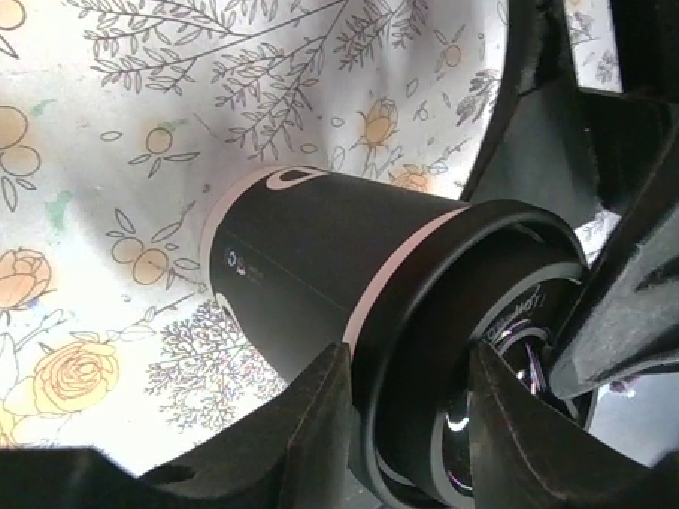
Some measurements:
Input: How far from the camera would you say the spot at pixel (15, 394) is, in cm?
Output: Approx. 21.1cm.
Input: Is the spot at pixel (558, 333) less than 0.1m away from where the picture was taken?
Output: No.
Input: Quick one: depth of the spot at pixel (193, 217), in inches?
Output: Approx. 8.9in.
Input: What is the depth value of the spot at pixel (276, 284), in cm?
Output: Approx. 18.3cm.
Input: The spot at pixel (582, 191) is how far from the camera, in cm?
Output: Approx. 24.3cm.
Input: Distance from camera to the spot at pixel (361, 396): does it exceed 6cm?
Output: Yes.
